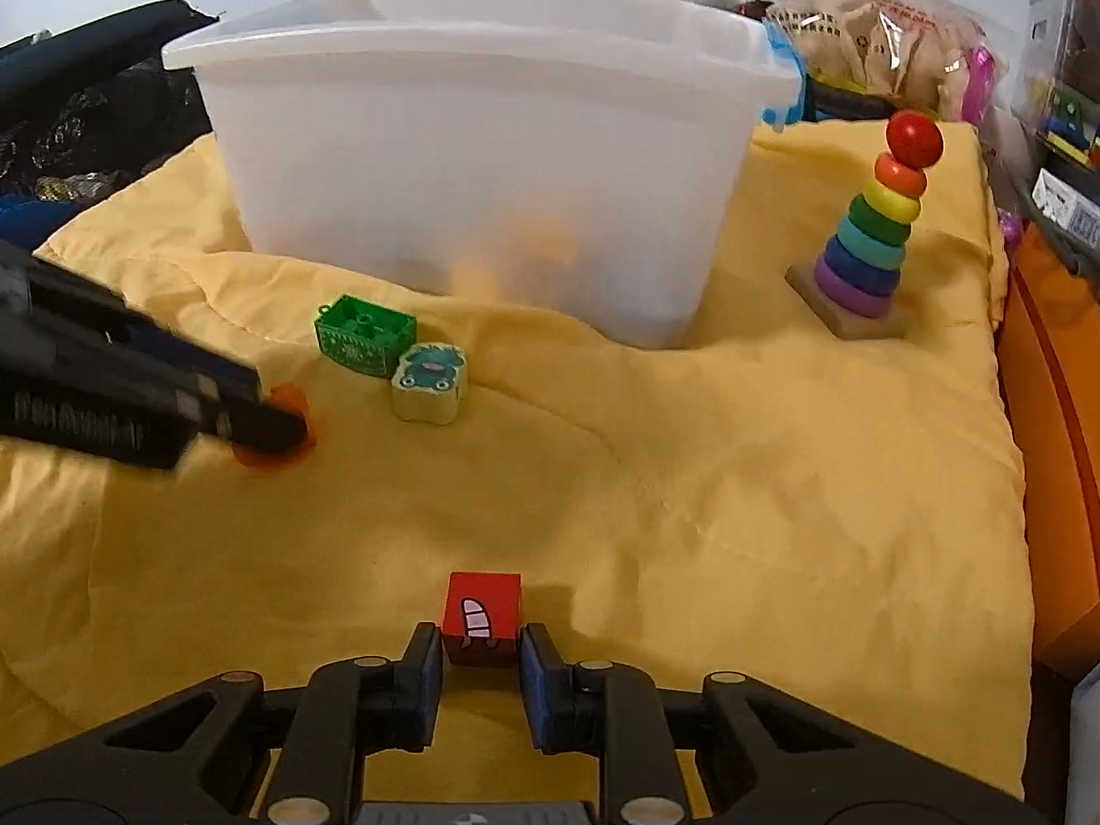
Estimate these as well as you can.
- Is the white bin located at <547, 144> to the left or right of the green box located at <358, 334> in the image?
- right
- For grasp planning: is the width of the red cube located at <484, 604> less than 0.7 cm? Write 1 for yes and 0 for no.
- 0
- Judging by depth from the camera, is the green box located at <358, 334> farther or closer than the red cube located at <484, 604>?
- farther
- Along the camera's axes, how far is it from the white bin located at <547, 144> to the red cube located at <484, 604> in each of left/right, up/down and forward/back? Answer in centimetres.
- left: 2 cm, down: 15 cm, back: 4 cm
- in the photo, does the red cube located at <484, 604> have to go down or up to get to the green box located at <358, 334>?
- up
